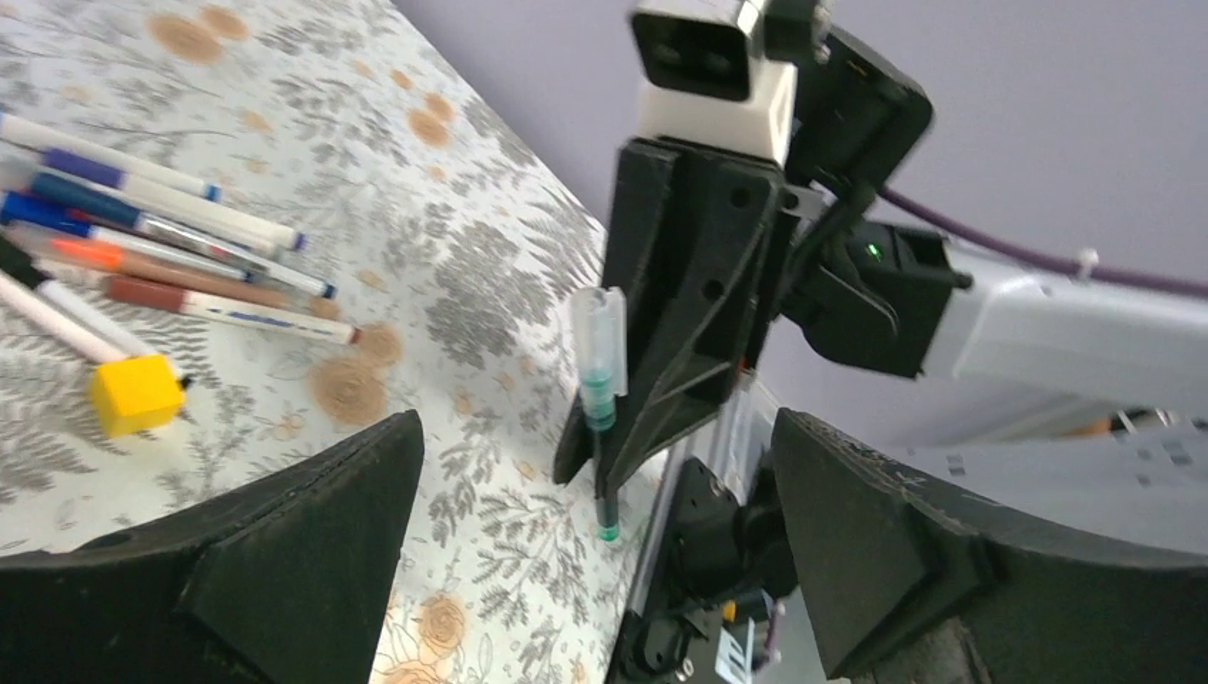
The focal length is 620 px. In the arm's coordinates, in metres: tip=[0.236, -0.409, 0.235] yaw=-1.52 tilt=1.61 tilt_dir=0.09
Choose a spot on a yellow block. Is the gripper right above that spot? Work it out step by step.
Yellow block: pixel (136, 395)
Going straight down, the gripper lands at: (266, 643)
Gap right in the image ≈ -0.093 m
Gap up in the image ≈ 0.074 m
Image right, in the arm's axes = (cos(yaw), sin(yaw)) = (cos(-1.52), sin(-1.52)) = (0.051, -0.999)
Image up, in the arm's axes = (-sin(yaw), cos(yaw)) = (0.999, 0.051)
Move = gap right · image right + gap up · image up = -0.093 · (0.051, -0.999) + 0.074 · (0.999, 0.051) = (0.069, 0.097) m
Goal = tip + move = (0.236, -0.409) + (0.069, 0.097) = (0.305, -0.312) m
Length of the move = √(0.069² + 0.097²) = 0.119 m
Lined up (within 0.02 m)? 0.119 ≥ 0.02, so no
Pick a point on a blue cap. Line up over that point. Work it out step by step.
Blue cap: pixel (51, 213)
Going straight down, the gripper lands at: (266, 643)
Gap right in the image ≈ -0.163 m
Gap up in the image ≈ 0.150 m
Image right, in the arm's axes = (cos(yaw), sin(yaw)) = (cos(-1.52), sin(-1.52)) = (0.051, -0.999)
Image up, in the arm's axes = (-sin(yaw), cos(yaw)) = (0.999, 0.051)
Move = gap right · image right + gap up · image up = -0.163 · (0.051, -0.999) + 0.150 · (0.999, 0.051) = (0.142, 0.170) m
Goal = tip + move = (0.236, -0.409) + (0.142, 0.170) = (0.378, -0.239) m
Length of the move = √(0.142² + 0.170²) = 0.222 m
Lined up before moving (within 0.02 m)? 0.222 ≥ 0.02, so no
